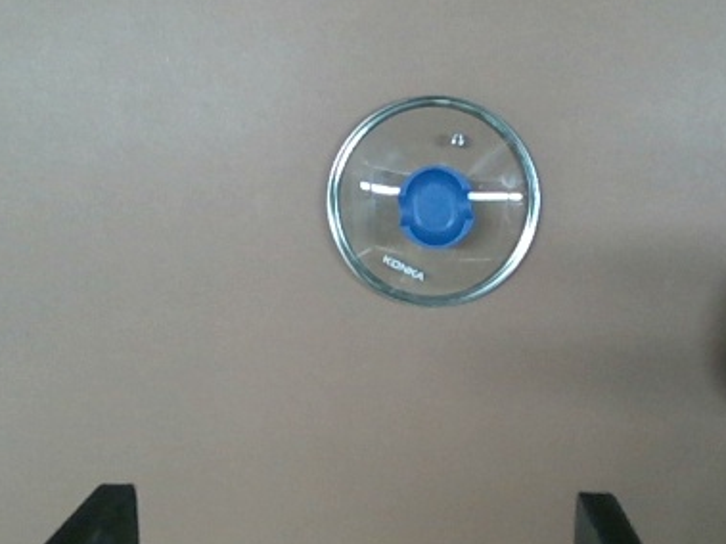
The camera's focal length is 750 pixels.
Question: How wide is the blue knob at (433,198), for grasping purposes (m)?
Answer: 0.052m

